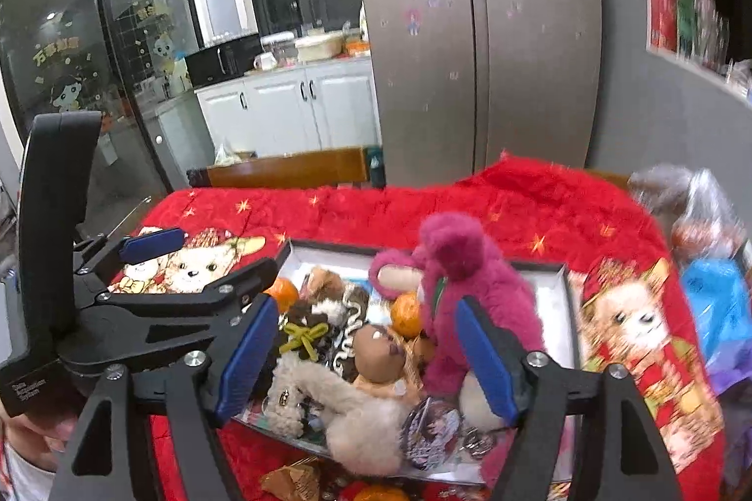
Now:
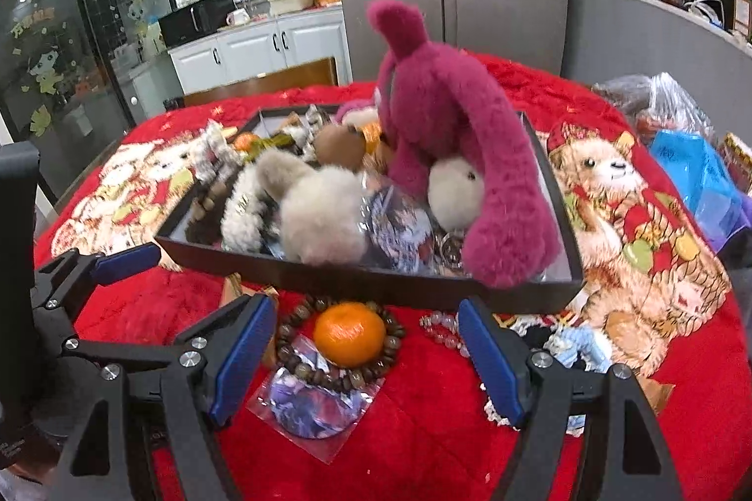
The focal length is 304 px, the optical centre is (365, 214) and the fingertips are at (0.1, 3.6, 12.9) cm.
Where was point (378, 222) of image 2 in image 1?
[413, 441]
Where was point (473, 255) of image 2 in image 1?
[493, 463]
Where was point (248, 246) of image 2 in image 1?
[292, 437]
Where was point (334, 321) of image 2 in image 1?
out of view
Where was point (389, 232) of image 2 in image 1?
[421, 446]
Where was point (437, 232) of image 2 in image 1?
[464, 425]
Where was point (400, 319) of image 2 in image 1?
[423, 494]
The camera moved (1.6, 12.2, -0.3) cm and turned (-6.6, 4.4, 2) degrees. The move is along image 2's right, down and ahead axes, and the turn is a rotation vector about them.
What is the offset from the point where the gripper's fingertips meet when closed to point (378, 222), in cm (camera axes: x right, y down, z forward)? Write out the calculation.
Same point in image 1: (413, 441)
Lens distortion: too large to triangulate
Depth by eye ≈ 17.4 cm
Right of the camera = (x - centre x) × depth / focal length = (378 - 365) × 17.4 / 304 = 0.7 cm
Down from the camera = (y - centre y) × depth / focal length = (222 - 214) × 17.4 / 304 = 0.5 cm
Offset = (right, down, depth) - fingertips = (0.7, 0.5, 17.4) - (0.1, 3.6, 12.9) = (0.6, -3.1, 4.5) cm
Would the fingertips close on that exact spot? no
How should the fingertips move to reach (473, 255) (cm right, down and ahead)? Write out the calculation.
Same point in image 1: (493, 463)
Lens distortion: too large to triangulate
Depth by eye ≈ 14.4 cm
Right of the camera ≈ 5.4 cm
Down from the camera ≈ 2.1 cm
Offset = (right, down, depth) - fingertips = (5.4, 2.1, 14.4) - (0.1, 3.6, 12.9) = (5.3, -1.5, 1.5) cm
Would the fingertips close on that exact spot? no
